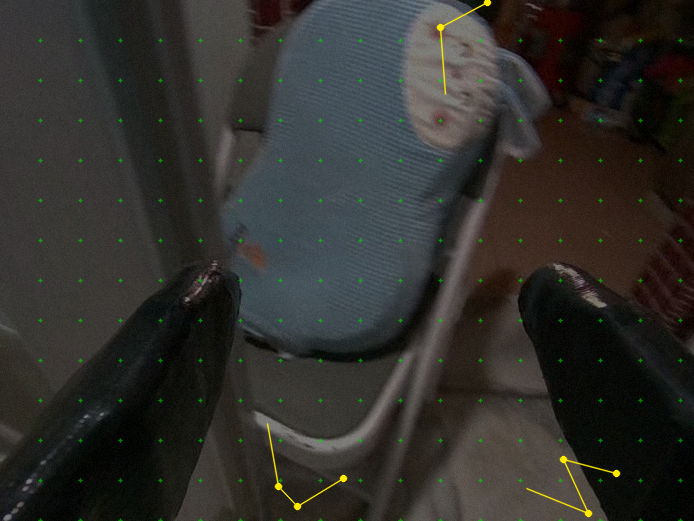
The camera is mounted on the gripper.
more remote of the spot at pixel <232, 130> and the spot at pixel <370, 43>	The spot at pixel <232, 130>.
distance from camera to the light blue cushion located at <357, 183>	523 mm.
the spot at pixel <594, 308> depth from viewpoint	76 mm.
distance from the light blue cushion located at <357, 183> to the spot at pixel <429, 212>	93 mm.
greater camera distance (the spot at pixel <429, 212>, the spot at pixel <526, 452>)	The spot at pixel <526, 452>.
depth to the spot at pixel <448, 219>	545 mm.
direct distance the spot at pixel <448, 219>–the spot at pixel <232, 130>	392 mm.
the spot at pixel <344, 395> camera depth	515 mm.
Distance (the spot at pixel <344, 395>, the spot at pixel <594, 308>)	468 mm.
